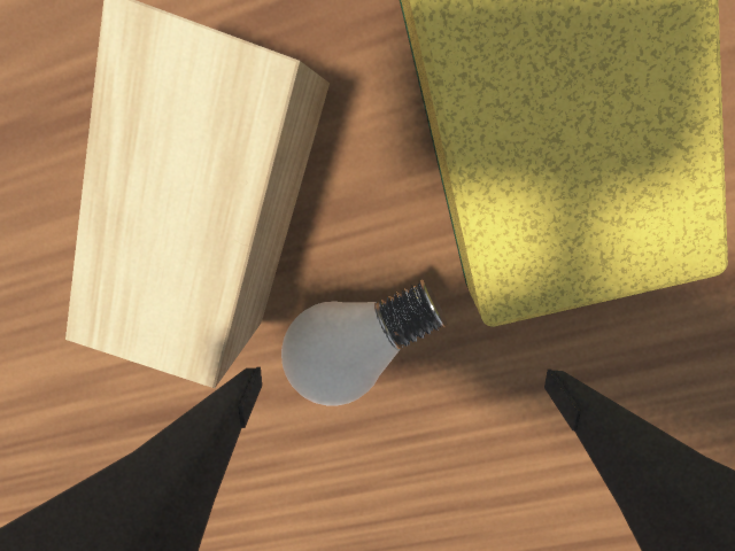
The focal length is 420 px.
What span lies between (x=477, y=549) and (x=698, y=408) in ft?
0.348

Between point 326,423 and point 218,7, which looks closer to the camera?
point 218,7

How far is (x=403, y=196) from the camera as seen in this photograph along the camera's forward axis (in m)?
0.138

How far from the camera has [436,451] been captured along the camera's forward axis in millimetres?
169

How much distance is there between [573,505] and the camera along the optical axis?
0.173m

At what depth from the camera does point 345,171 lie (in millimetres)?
137

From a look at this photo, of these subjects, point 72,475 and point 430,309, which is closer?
point 430,309

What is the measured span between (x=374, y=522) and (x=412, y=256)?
0.396 ft

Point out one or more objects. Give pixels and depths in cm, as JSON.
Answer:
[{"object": "sponge", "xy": [574, 145], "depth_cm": 9.9}, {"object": "block", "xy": [185, 189], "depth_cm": 9.8}, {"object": "bulb", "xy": [354, 342], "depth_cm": 12.4}]

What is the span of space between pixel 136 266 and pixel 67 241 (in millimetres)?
68

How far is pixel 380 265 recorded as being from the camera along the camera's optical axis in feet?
0.479

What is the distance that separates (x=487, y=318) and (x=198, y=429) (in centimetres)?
7.6

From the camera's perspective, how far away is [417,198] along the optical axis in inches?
5.43

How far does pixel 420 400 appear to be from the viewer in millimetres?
162

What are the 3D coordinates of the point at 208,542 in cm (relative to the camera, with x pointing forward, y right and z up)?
(19.3, -7.3, -12.2)

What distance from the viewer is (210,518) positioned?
18.9 centimetres

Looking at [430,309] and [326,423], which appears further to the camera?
[326,423]

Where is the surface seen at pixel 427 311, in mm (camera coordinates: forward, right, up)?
(126, 18, -11)
